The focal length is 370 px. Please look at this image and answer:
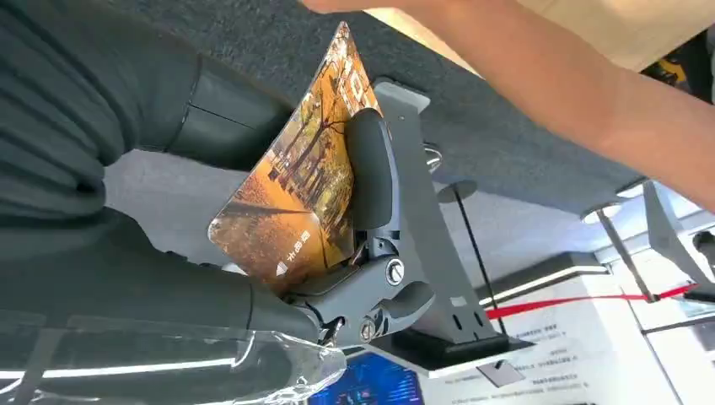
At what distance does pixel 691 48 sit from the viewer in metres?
0.63

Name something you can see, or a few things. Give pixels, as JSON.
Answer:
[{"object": "card", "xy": [295, 203]}]

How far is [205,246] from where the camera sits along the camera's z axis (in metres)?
2.56

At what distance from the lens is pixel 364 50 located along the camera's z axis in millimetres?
1298
